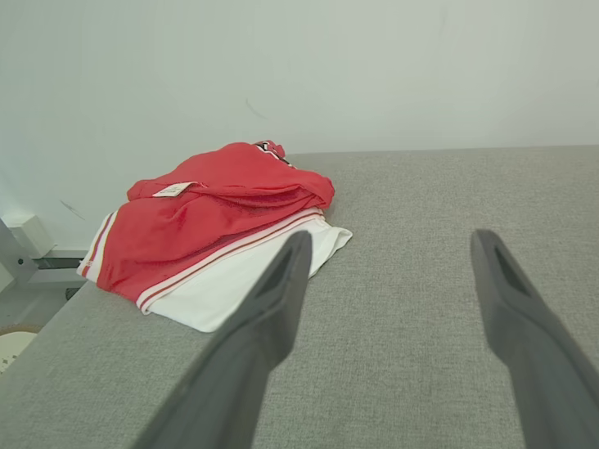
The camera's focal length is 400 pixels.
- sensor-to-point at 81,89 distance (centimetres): 77.4
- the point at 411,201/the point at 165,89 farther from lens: point at 165,89
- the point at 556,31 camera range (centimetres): 49.3
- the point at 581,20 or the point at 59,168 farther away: point at 59,168
